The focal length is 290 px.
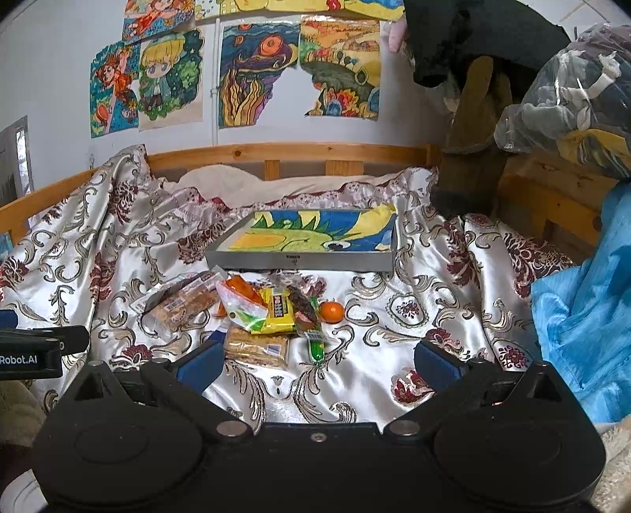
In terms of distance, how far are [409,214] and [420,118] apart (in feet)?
1.470

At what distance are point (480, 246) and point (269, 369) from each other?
364mm

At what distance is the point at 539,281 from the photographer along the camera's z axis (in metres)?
0.300

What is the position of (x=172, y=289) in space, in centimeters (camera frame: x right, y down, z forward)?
(-21.7, 2.6, 39.7)

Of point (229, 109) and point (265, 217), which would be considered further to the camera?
point (229, 109)

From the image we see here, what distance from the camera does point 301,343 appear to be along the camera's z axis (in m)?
0.361

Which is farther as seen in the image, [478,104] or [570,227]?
[478,104]

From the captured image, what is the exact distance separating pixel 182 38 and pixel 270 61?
1.114 ft

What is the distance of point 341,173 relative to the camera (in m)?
0.875

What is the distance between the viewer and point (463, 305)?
41.4 centimetres

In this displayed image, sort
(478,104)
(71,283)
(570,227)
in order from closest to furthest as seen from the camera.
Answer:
(570,227) < (71,283) < (478,104)

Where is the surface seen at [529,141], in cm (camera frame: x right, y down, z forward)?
(32.0, -19.9, 33.2)

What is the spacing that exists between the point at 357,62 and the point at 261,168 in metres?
0.471

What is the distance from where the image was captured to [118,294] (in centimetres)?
39.5

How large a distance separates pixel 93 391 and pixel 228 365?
264mm

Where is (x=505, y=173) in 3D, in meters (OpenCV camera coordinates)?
(0.413, -0.218, 0.530)

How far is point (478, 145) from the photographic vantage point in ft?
1.487

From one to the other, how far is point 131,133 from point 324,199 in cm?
75.7

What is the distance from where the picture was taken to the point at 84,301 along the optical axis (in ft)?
1.231

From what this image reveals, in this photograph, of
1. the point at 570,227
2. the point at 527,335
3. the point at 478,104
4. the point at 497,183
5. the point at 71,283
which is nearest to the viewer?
the point at 527,335

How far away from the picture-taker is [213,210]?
0.729 m

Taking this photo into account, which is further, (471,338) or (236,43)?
(236,43)

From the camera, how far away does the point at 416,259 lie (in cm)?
53.8
